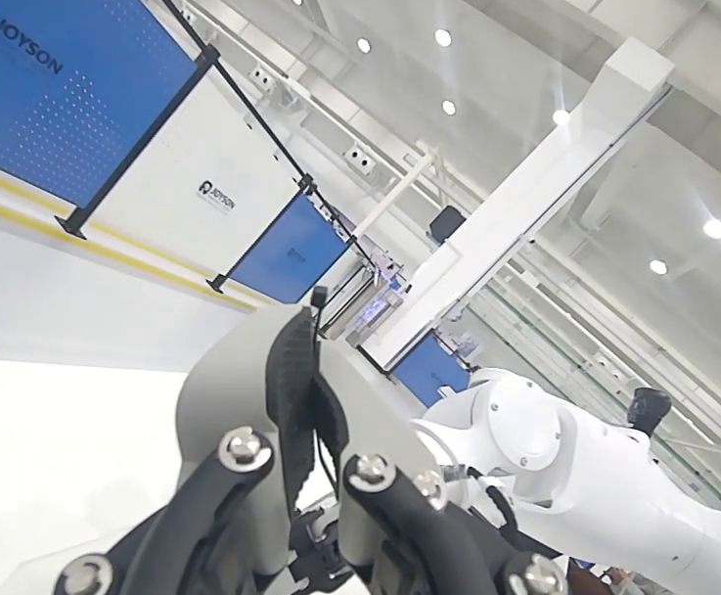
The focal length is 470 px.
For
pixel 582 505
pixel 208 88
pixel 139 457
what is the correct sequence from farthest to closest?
pixel 208 88
pixel 139 457
pixel 582 505

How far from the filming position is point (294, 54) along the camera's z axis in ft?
19.42

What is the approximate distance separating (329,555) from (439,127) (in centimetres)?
620.0

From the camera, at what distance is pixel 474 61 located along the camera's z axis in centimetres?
525.8

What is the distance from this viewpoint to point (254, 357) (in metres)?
0.10

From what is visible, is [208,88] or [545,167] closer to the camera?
[208,88]

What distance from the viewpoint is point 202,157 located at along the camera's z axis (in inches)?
102.46

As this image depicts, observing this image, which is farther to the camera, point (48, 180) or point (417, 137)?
point (417, 137)

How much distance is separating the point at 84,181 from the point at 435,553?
258.5 cm

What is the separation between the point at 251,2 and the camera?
569.2 cm

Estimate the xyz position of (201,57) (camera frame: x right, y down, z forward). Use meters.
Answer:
(-0.738, -1.117, 2.189)

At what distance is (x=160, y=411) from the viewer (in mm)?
479

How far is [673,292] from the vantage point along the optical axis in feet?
17.50

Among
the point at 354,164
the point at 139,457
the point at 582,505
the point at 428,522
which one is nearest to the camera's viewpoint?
the point at 428,522

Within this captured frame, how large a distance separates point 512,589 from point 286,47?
6.64 meters

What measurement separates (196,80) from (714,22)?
408.6cm

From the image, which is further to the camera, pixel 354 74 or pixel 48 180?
pixel 354 74

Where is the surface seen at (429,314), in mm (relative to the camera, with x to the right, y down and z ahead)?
(653, 166, 4525)

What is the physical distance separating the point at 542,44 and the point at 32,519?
18.462 feet

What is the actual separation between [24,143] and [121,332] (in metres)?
0.89

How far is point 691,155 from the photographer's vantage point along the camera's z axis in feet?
14.56

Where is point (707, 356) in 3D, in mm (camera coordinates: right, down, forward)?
(3757, 645, 5300)

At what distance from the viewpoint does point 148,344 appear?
2.09 m
